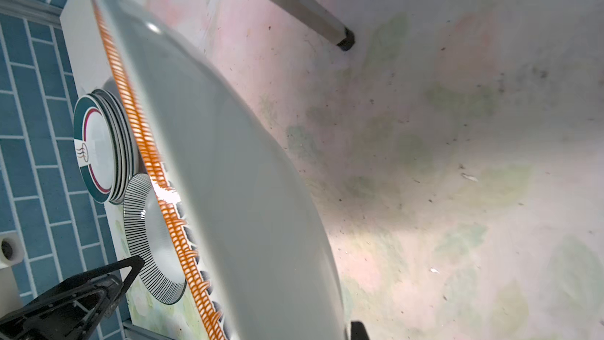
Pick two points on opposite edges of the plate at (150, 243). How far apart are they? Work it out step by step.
Physical size ≈ 20.5 cm
Edges: (128, 184), (171, 304)
Apparent size = √((171 − 128)² + (304 − 184)²) = 127 px
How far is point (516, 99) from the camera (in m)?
0.17
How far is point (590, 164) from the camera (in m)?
0.15
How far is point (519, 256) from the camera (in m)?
0.18
